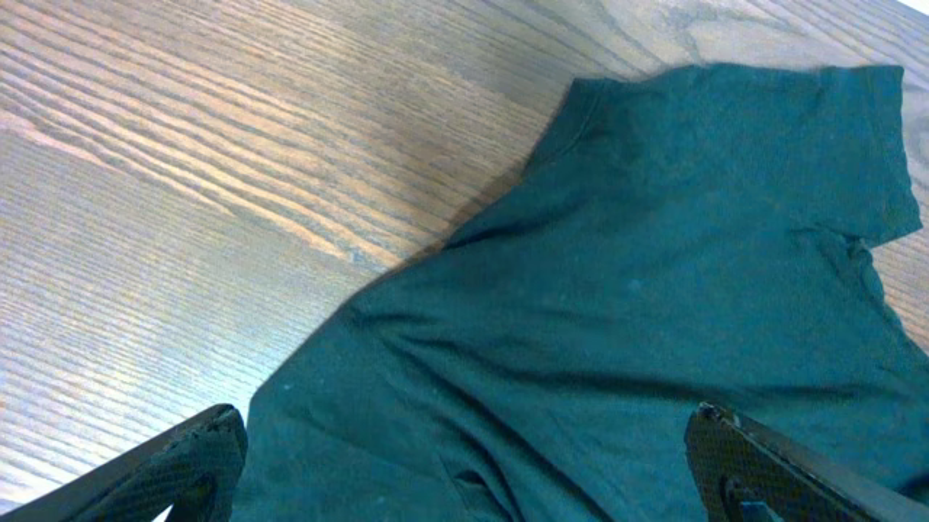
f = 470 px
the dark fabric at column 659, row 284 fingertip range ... 261 millimetres
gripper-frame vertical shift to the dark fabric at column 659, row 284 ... down: 83 millimetres
